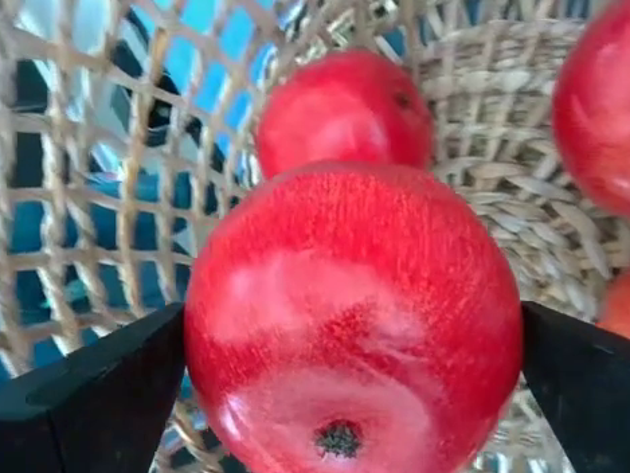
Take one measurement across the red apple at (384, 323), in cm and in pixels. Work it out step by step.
Actual size ≈ 7.0 cm
Endpoints: (186, 323), (520, 323)
Apparent size = 520 − 186 = 334 px
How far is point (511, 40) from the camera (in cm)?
19.1
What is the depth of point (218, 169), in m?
0.25
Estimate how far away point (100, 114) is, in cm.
17.3
